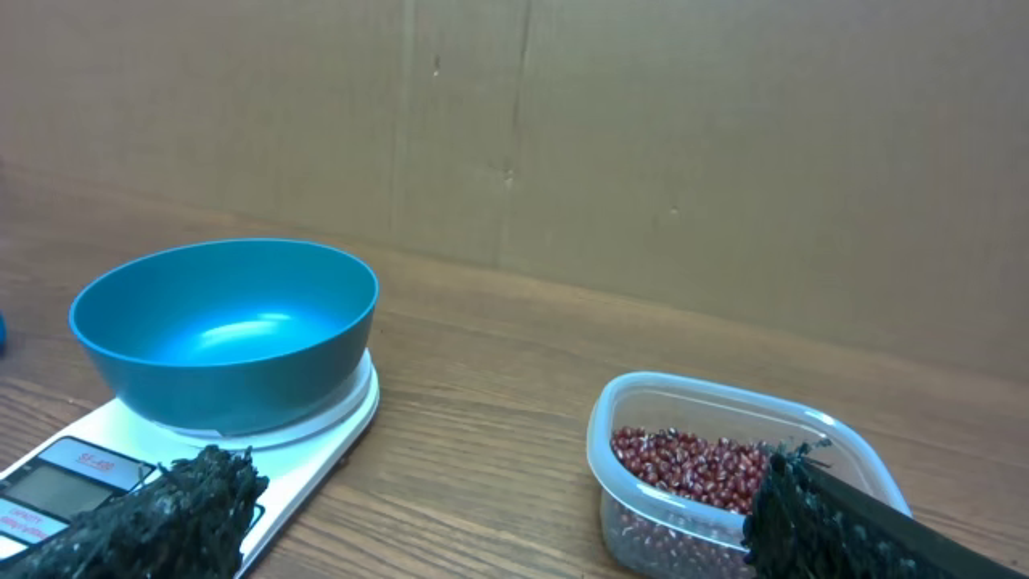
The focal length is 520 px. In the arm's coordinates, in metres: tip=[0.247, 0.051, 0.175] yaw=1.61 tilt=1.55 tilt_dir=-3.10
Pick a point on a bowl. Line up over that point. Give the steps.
Bowl: at (219, 327)
Where the gripper would land: below the picture
Offset right in the picture ~ -0.199 m
Offset up in the picture ~ 0.258 m
Picture right, in the arm's axes = (cos(yaw), sin(yaw)) = (cos(1.61), sin(1.61)) = (-0.039, 0.999)
Picture up, in the arm's axes = (-sin(yaw), cos(yaw)) = (-0.999, -0.039)
Move = offset right * picture right + offset up * picture up = -0.199 * (-0.039, 0.999) + 0.258 * (-0.999, -0.039) = (-0.250, -0.209) m
Target = tip + move = (0.247, 0.051) + (-0.250, -0.209) = (-0.003, -0.158) m
Length of the move = sqrt((-0.250)**2 + (-0.209)**2) = 0.326 m
Lined up already (within 0.02 m)? 0.326 >= 0.02, so no
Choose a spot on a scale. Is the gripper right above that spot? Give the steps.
Scale: at (84, 468)
Where the gripper would land: below the picture
Offset right in the picture ~ -0.219 m
Offset up in the picture ~ 0.143 m
Picture right, in the arm's axes = (cos(yaw), sin(yaw)) = (cos(1.61), sin(1.61)) = (-0.039, 0.999)
Picture up, in the arm's axes = (-sin(yaw), cos(yaw)) = (-0.999, -0.039)
Move = offset right * picture right + offset up * picture up = -0.219 * (-0.039, 0.999) + 0.143 * (-0.999, -0.039) = (-0.134, -0.224) m
Target = tip + move = (0.247, 0.051) + (-0.134, -0.224) = (0.113, -0.173) m
Length of the move = sqrt((-0.134)**2 + (-0.224)**2) = 0.261 m
Lined up (within 0.02 m)? 0.261 >= 0.02, so no
